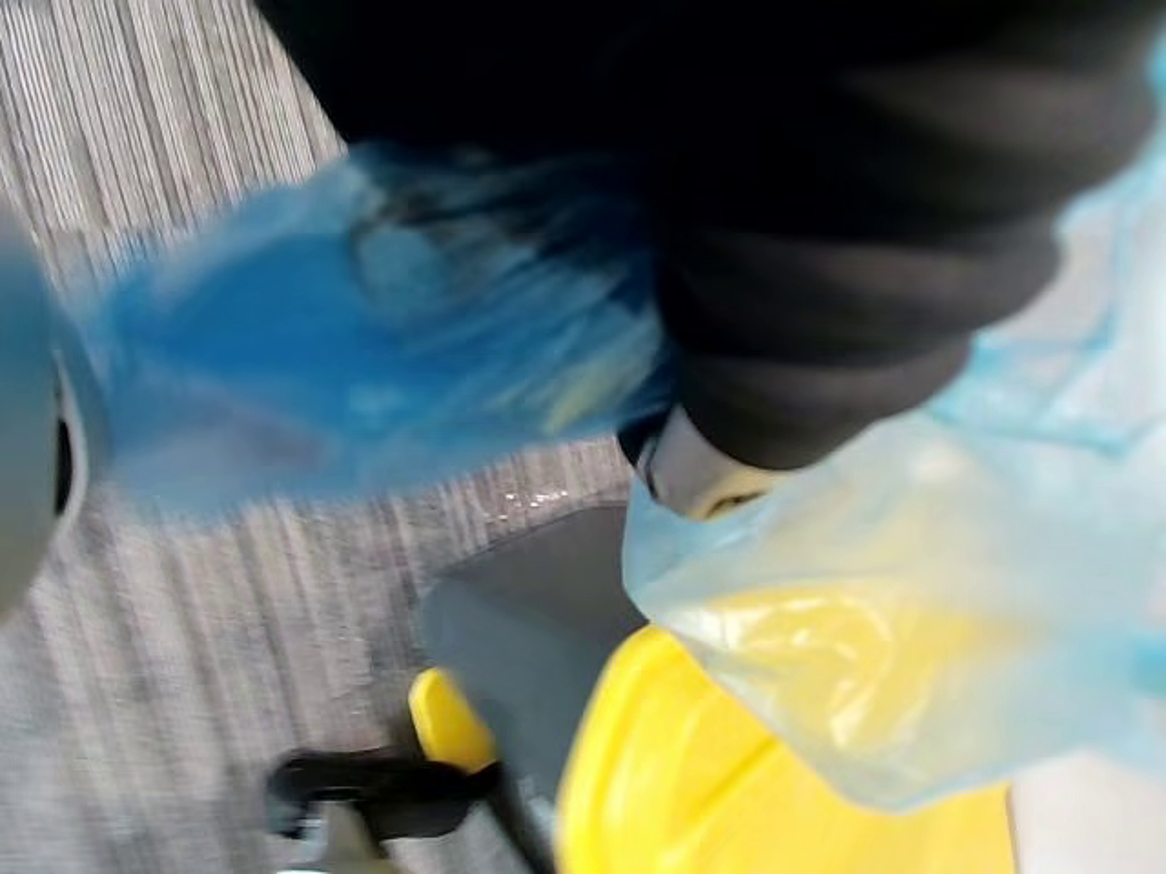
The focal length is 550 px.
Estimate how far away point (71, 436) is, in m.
0.076
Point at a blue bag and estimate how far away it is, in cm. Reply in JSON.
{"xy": [347, 366], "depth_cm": 8.1}
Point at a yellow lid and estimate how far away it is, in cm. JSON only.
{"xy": [731, 783], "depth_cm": 21.4}
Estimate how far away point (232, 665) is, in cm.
47.1
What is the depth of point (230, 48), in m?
0.482
